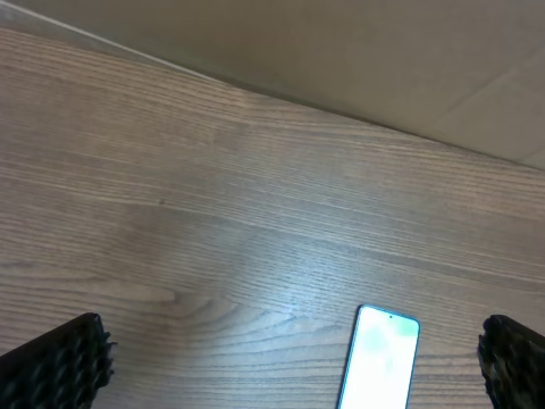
I need the offset from my fingertips to the phone at x=383, y=348 along my own left/right, up/down and forward/back axes.
A) left by 110 millimetres; down by 252 millimetres; forward by 228 millimetres
B) right by 110 millimetres; down by 252 millimetres; forward by 228 millimetres
C) right by 110 millimetres; up by 252 millimetres; forward by 228 millimetres
D) left by 110 millimetres; up by 252 millimetres; forward by 228 millimetres
Answer: B
